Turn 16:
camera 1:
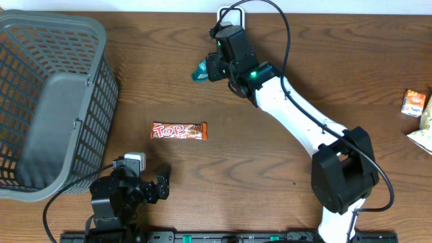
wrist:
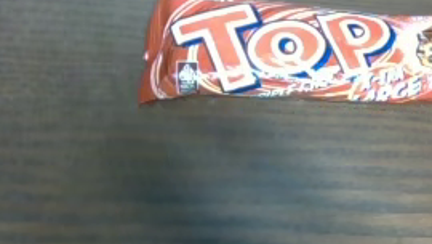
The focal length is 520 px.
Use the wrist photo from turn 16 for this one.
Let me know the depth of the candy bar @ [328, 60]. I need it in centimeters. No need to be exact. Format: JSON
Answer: {"value_cm": 21}
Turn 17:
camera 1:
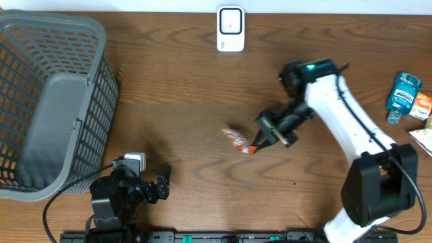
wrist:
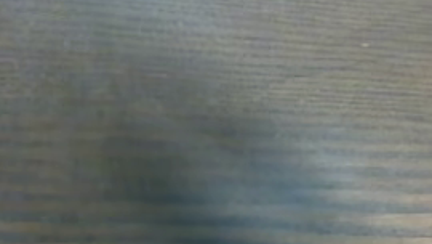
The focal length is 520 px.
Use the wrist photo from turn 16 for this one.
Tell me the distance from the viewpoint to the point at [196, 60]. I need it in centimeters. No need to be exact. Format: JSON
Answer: {"value_cm": 21}
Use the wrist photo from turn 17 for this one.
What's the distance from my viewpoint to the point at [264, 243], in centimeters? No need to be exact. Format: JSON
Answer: {"value_cm": 19}
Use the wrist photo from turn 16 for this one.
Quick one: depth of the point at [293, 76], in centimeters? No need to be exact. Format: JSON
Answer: {"value_cm": 21}
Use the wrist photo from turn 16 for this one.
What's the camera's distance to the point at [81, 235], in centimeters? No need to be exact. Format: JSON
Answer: {"value_cm": 19}
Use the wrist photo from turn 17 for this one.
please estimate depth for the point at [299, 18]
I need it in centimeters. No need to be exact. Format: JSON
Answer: {"value_cm": 24}
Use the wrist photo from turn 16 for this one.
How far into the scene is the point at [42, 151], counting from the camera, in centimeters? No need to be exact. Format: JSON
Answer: {"value_cm": 20}
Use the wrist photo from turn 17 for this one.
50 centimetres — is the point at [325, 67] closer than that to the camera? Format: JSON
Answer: {"value": true}
